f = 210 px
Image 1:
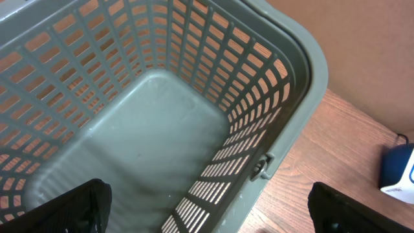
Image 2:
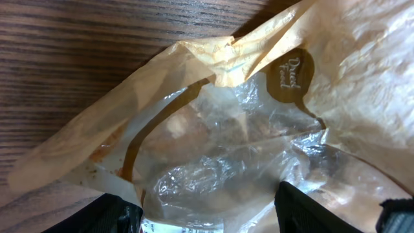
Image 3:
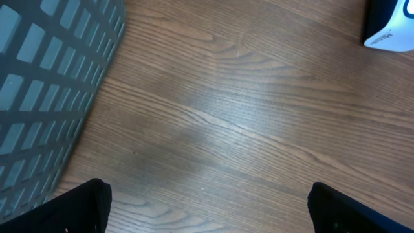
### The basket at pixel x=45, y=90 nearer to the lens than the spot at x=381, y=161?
Yes.

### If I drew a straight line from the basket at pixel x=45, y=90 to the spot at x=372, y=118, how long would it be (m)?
About 0.468 m, straight-line.

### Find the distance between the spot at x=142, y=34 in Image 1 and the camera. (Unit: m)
It's about 0.379 m away.

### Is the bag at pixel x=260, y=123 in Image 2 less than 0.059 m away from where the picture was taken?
No.

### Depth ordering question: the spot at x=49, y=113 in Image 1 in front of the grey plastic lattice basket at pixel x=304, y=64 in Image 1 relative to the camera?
No.

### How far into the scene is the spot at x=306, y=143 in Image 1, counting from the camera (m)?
0.509 m.

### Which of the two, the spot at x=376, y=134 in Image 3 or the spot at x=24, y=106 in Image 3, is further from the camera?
The spot at x=376, y=134 in Image 3 is the farther one.

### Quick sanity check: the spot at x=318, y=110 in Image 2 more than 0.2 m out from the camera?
No.

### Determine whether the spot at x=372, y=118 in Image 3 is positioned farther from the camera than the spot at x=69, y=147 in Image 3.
Yes.

